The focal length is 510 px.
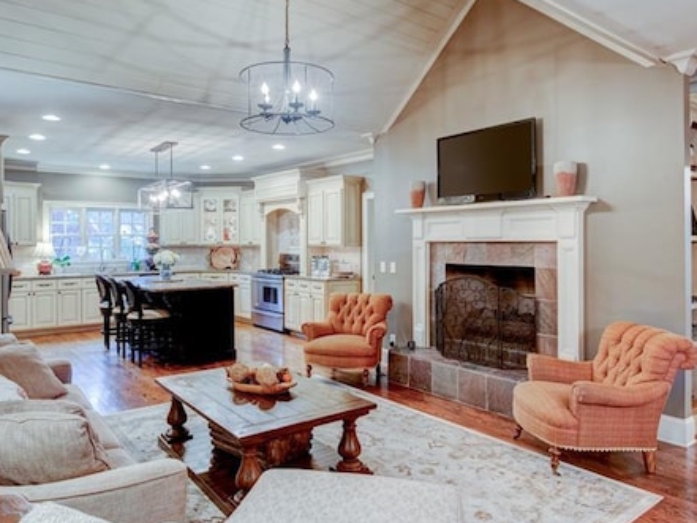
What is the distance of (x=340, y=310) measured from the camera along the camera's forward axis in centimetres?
561

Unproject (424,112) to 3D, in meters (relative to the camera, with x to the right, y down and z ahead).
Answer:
(0.79, -1.56, 5.28)

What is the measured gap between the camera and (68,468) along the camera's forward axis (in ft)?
5.51

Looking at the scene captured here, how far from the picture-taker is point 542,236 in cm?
427

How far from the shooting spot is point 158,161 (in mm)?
8303

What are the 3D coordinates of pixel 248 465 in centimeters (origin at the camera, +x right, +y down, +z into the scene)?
(-51, 103, 267)

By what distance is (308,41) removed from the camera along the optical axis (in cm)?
423

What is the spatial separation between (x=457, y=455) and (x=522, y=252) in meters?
1.89

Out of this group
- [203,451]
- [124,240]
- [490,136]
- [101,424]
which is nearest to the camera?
[101,424]

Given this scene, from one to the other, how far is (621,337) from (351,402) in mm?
1954

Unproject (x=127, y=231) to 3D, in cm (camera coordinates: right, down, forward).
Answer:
(-424, -59, 977)

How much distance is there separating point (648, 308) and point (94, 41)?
452 centimetres

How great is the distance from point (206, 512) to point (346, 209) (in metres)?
5.42

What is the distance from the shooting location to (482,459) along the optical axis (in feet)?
11.1

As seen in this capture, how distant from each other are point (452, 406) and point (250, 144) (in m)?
4.47

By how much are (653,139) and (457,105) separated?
1.83m

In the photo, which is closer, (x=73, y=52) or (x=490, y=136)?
(x=73, y=52)

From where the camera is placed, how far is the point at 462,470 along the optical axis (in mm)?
3211

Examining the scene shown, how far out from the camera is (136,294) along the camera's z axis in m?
6.36

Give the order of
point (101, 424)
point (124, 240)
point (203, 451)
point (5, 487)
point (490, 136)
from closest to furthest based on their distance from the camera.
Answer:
1. point (5, 487)
2. point (101, 424)
3. point (203, 451)
4. point (490, 136)
5. point (124, 240)

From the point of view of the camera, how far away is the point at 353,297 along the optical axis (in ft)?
18.3

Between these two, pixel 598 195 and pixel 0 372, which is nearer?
pixel 0 372

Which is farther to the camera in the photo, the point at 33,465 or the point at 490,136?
the point at 490,136
